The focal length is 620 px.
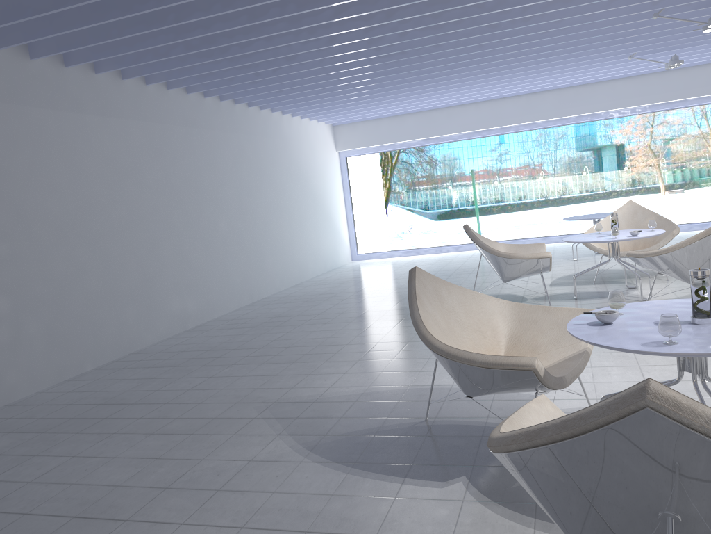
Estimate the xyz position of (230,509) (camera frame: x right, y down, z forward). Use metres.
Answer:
(-0.47, 0.92, 2.34)

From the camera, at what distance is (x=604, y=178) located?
11.3 meters

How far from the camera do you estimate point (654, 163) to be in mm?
11049

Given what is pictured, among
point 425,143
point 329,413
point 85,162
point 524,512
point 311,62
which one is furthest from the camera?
point 425,143

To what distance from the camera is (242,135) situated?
777cm

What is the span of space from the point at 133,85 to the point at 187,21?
72.8 inches

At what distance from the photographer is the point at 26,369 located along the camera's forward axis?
4.43m

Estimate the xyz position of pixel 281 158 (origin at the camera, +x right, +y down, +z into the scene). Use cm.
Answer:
(-106, -156, 882)

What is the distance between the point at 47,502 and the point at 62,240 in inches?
108

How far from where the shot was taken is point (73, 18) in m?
4.11

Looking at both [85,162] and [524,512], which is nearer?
[524,512]

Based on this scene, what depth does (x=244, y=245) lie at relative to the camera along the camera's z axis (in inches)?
299

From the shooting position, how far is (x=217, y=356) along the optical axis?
494 centimetres

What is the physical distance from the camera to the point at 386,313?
5.85 meters

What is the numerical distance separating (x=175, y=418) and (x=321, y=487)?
1386 millimetres

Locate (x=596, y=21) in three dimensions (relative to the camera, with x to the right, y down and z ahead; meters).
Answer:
(2.33, -2.37, 5.96)

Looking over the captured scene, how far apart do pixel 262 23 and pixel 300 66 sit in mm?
1427

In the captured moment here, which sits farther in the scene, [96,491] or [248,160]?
[248,160]

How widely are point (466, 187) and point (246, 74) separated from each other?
6910mm

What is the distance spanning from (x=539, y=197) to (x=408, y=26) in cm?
731

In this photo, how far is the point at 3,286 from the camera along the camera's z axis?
431cm

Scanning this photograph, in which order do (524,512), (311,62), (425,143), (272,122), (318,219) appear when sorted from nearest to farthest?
(524,512)
(311,62)
(272,122)
(318,219)
(425,143)

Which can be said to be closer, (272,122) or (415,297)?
(415,297)
